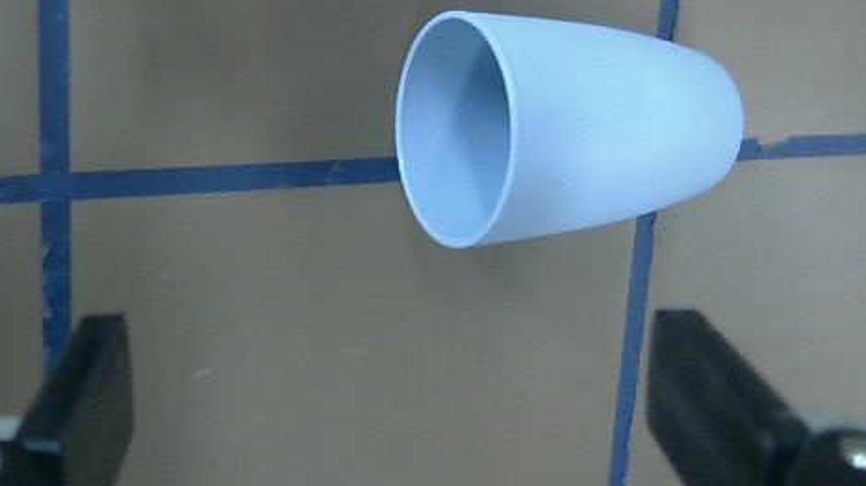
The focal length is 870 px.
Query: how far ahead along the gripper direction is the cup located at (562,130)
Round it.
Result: Roughly 4 in.
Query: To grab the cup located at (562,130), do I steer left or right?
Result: That's right.
